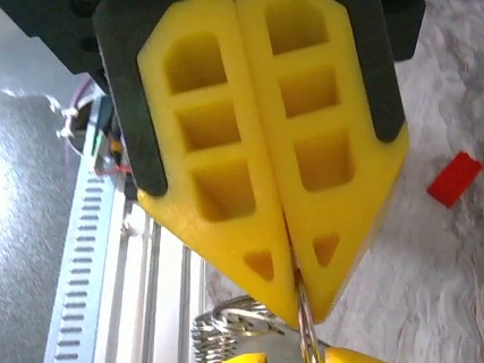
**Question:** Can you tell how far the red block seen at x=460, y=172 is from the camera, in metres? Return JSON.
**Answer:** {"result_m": 0.486}

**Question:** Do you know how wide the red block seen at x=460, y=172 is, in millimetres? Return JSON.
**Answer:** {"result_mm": 30}

